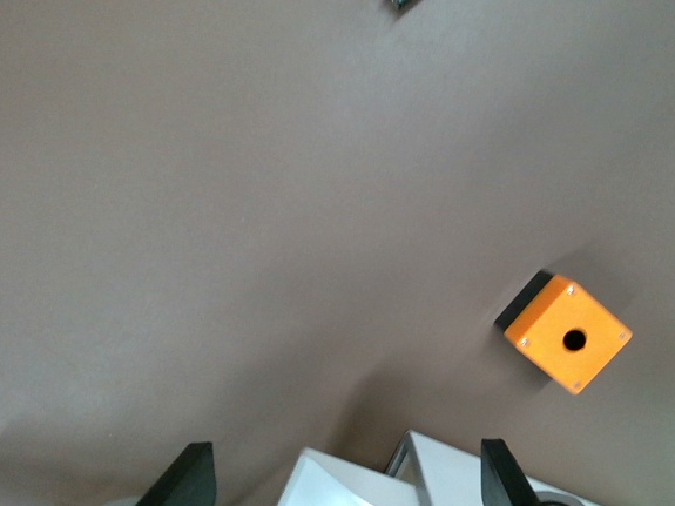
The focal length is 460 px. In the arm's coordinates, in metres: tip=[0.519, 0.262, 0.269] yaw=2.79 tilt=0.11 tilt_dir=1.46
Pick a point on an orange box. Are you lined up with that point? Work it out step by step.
Orange box: at (568, 335)
Where the gripper would land: (355, 284)
Gap right in the picture: about 0.186 m
Gap up in the picture: about -0.037 m
Picture right, in the arm's axes = (cos(yaw), sin(yaw)) = (cos(2.79), sin(2.79)) = (-0.939, 0.344)
Picture up, in the arm's axes = (-sin(yaw), cos(yaw)) = (-0.344, -0.939)
Move = gap right * picture right + gap up * picture up = 0.186 * (-0.939, 0.344) + (-0.037) * (-0.344, -0.939) = (-0.162, 0.099) m
New position = tip + move = (0.519, 0.262) + (-0.162, 0.099) = (0.357, 0.361) m
Length of the move = sqrt((-0.162)^2 + 0.099^2) = 0.190 m
Lined up (within 0.02 m)? 0.190 >= 0.02, so no
